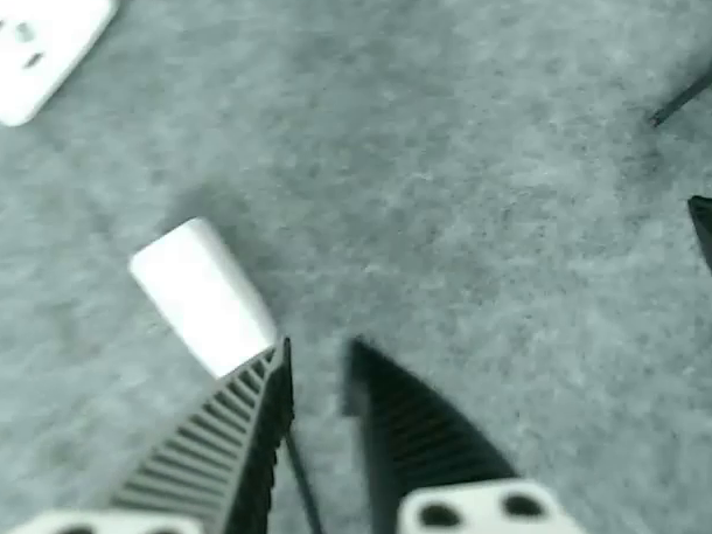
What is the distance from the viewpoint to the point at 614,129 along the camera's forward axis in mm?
186

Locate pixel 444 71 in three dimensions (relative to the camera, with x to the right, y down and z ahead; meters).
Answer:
(0.030, -0.066, 0.179)

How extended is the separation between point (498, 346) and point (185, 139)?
5.08 inches

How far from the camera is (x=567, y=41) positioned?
0.182m

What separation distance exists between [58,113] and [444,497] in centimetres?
16.6

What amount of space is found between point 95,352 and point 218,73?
0.334 ft

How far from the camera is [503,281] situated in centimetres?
18.6

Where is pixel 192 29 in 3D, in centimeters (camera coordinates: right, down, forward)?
(-5.4, -7.7, 17.2)

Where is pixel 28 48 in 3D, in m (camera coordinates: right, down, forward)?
(-0.094, -0.063, 0.150)

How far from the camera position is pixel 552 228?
0.187 m

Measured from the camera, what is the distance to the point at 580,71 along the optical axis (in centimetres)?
18.3

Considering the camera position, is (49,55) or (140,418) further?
(140,418)

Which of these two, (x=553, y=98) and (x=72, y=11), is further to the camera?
(x=553, y=98)

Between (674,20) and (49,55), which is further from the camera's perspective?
(674,20)

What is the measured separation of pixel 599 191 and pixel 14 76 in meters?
0.190

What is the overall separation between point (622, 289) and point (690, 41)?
9.0 centimetres

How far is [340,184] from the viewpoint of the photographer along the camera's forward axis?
179 millimetres

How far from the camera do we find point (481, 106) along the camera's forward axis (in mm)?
181

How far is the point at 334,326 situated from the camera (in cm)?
18.3

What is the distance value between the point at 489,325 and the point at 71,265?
0.471 ft

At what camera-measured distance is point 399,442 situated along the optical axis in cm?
9.1
